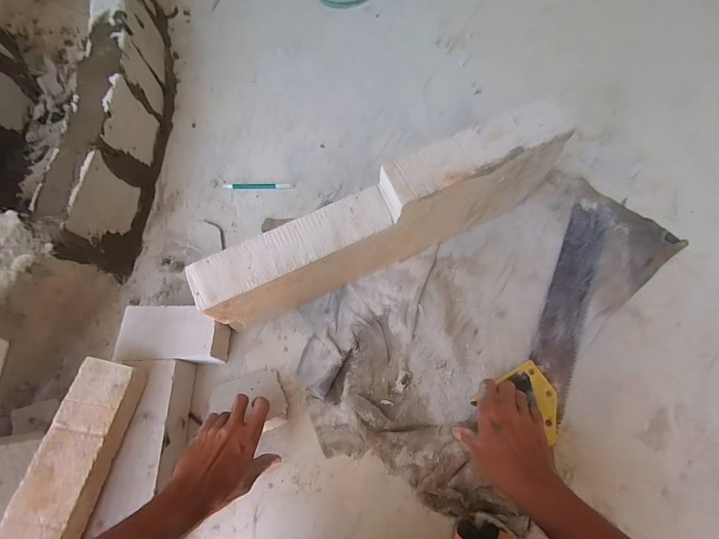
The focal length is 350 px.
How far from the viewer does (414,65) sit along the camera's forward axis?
0.84 metres

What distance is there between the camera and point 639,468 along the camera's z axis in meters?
0.51

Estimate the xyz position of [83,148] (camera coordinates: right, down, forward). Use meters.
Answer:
(-0.467, -0.205, 0.584)

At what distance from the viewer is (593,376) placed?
0.55 m

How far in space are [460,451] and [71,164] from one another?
77.1cm

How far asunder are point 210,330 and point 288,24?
85.9 centimetres

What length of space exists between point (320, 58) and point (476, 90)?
1.283ft

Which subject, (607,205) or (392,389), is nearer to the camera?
(392,389)

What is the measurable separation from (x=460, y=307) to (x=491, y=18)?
2.754 feet

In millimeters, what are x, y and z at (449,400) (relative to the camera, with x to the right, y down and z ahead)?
(144, 210, 554)

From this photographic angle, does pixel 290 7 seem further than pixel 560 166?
Yes

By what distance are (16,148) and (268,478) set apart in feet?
2.90

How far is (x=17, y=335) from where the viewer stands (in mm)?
519

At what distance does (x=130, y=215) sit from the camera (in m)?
0.67

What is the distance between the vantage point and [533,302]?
60.5cm

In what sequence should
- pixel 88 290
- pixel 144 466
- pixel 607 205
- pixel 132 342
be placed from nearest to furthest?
1. pixel 144 466
2. pixel 132 342
3. pixel 88 290
4. pixel 607 205

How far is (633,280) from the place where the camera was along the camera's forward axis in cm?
61.6

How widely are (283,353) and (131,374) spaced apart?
0.22 meters

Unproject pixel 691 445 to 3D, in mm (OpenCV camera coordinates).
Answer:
(499, 264, 518)

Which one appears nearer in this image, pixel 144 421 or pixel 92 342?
pixel 144 421

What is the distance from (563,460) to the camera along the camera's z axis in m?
0.52

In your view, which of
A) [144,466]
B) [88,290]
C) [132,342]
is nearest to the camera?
[144,466]

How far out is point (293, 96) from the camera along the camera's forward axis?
2.703ft
